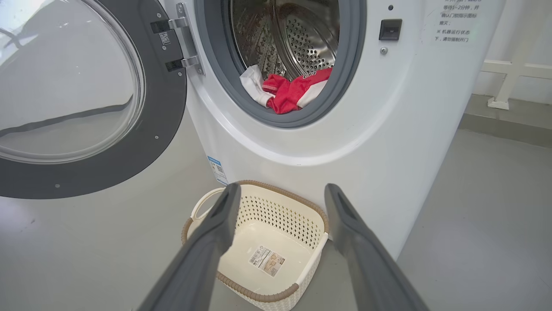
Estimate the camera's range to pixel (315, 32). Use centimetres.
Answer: 61.1 centimetres
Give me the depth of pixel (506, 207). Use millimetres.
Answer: 549 millimetres
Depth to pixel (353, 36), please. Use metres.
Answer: 0.255 metres
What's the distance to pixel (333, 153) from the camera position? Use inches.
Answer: 14.5 inches
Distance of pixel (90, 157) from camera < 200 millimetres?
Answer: no
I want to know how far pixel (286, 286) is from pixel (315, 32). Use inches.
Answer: 27.0 inches
